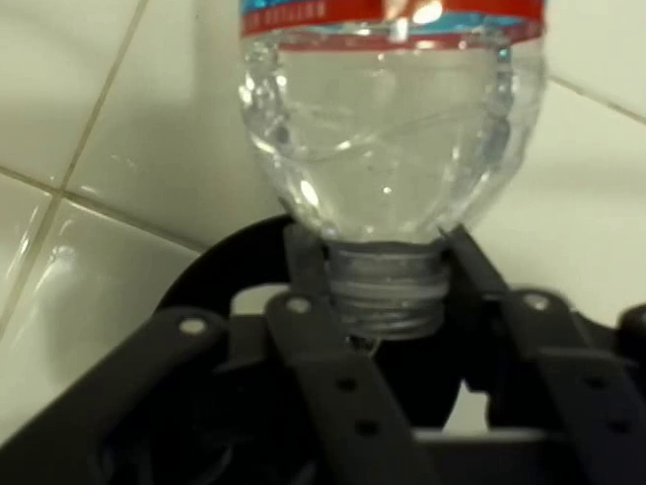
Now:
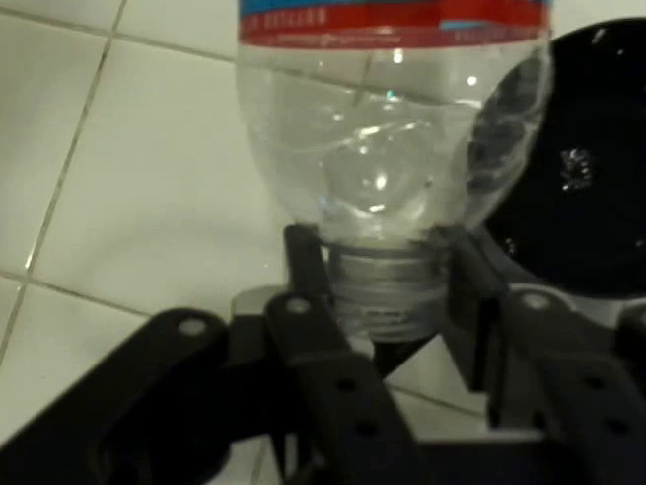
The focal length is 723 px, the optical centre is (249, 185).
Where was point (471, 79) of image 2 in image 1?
moved
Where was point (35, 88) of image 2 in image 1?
out of view
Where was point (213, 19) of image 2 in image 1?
out of view
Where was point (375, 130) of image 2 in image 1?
moved
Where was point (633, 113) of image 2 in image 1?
hidden
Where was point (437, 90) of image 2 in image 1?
moved
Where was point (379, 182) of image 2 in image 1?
moved
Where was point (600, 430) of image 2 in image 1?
on the gripper
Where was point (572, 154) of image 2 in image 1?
hidden
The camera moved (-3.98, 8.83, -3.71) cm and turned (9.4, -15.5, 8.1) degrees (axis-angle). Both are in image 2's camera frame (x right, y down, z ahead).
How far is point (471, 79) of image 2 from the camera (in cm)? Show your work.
Match in image 1: it moved, so can't triangulate
Depth by eye ~ 13.9 cm
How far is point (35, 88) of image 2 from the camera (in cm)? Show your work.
Match in image 1: out of view, so can't triangulate
Depth by eye ~ 31.7 cm
